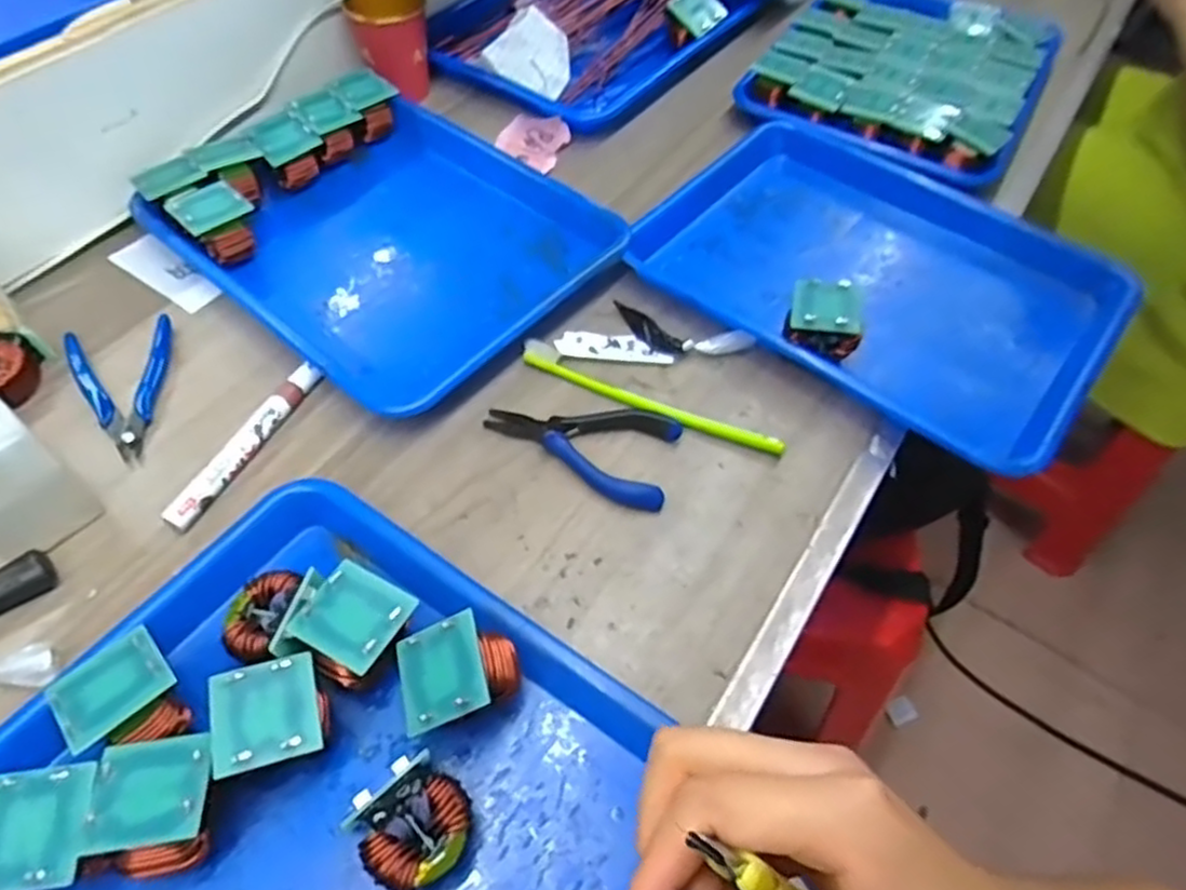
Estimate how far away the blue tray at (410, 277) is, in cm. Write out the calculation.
Opposite edges: (133, 199), (625, 243)
Physical size across the line of sight ~ 39.1 cm
Apparent size = sqrt((625 - 133)**2 + (243 - 199)**2) = 494 px
Focal length ~ 750 px
Distance from the camera = focal length * physical size / apparent size = 750 * 39.1 / 494 = 59.4 cm
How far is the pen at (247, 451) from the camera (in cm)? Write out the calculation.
Opposite edges: (316, 366), (171, 525)
Physical size across the line of sight ~ 13.5 cm
Apparent size = sqrt((316 - 171)**2 + (525 - 366)**2) = 215 px
Distance from the camera = focal length * physical size / apparent size = 750 * 13.5 / 215 = 47.1 cm
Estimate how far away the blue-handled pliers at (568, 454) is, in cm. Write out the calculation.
Opposite edges: (488, 411), (661, 510)
Physical size across the line of sight ~ 12.7 cm
Apparent size = sqrt((661 - 488)**2 + (510 - 411)**2) = 199 px
Distance from the camera = focal length * physical size / apparent size = 750 * 12.7 / 199 = 47.9 cm
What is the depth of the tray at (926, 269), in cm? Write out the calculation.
Opposite edges: (678, 190), (1084, 403)
Physical size across the line of sight ~ 35.0 cm
Apparent size = sqrt((1084 - 678)**2 + (403 - 190)**2) = 458 px
Distance from the camera = focal length * physical size / apparent size = 750 * 35.0 / 458 = 57.3 cm
